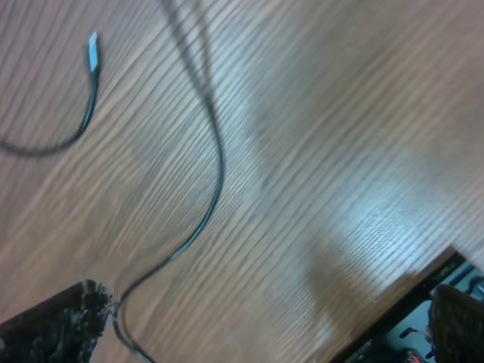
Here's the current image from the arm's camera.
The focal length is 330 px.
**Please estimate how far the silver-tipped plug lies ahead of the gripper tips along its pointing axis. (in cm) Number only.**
24.1

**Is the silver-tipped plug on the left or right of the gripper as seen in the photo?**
left

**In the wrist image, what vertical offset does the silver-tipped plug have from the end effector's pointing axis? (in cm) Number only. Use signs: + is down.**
-6.1

